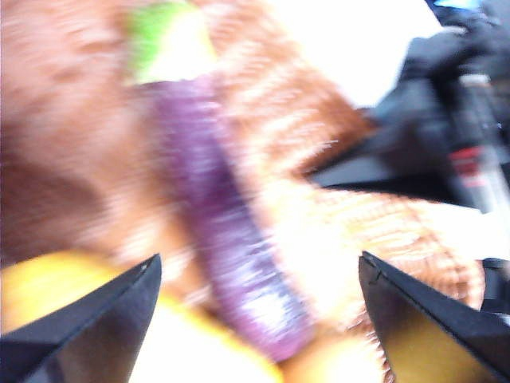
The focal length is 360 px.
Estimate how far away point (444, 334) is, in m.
0.069
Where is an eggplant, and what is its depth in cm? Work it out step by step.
Pixel: (259, 305)
Edge pixels: (162, 47), (281, 359)
Span in the image = sqrt((281 - 162)^2 + (359 - 47)^2) = 334 px
True span: about 17.1 cm
Depth = focal length * true span / span in the image = 360 * 17.1 / 334 = 18.4 cm
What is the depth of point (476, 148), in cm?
17.0
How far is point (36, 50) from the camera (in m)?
0.192
